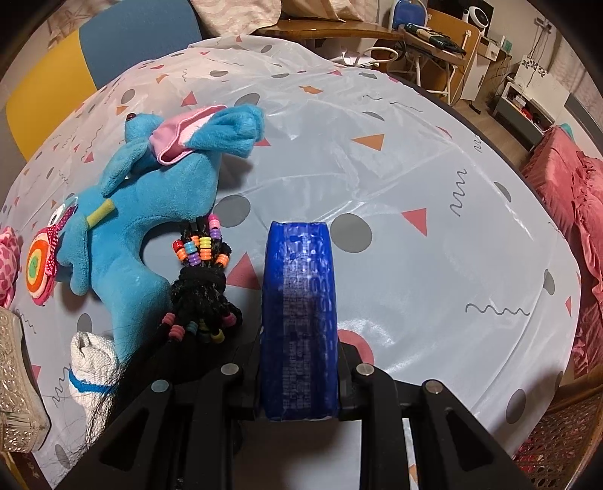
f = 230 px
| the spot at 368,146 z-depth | 20 centimetres. |
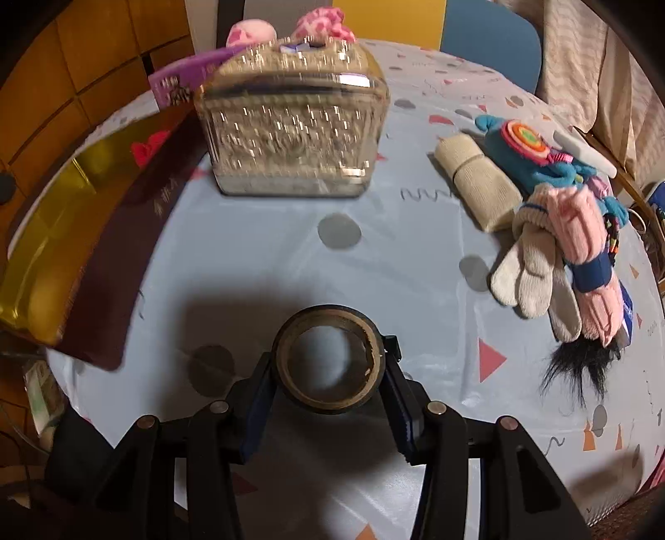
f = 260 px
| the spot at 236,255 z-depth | 16 centimetres. |
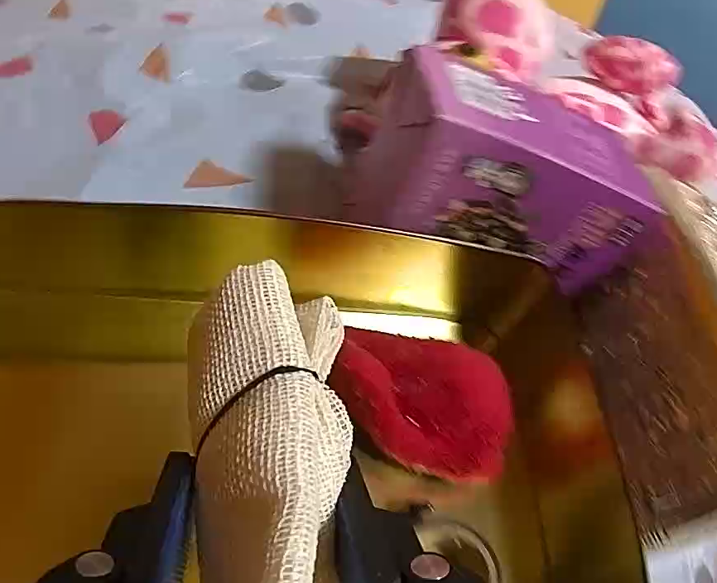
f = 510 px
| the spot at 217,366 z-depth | 11 centimetres. |
